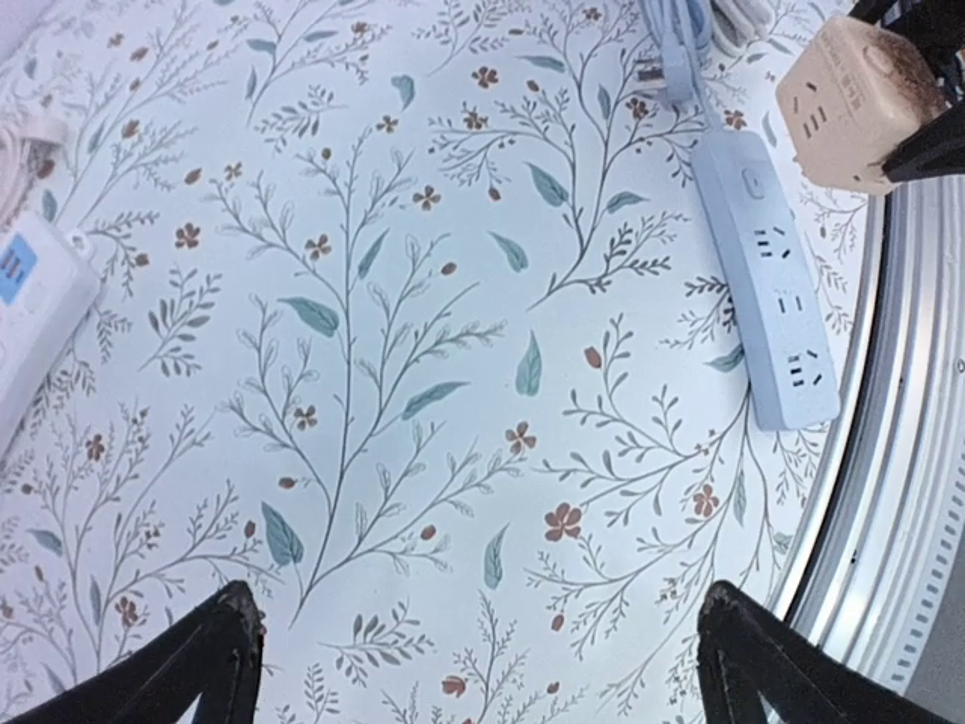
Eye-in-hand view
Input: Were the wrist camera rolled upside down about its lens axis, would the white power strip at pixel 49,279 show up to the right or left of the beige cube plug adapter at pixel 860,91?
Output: Right.
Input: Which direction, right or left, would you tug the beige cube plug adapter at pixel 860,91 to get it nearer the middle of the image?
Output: Left.
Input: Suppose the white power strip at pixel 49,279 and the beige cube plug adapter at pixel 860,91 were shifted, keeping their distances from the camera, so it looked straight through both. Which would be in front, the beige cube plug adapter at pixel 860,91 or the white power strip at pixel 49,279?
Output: The beige cube plug adapter.
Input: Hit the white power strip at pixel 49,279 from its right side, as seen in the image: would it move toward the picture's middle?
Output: No.
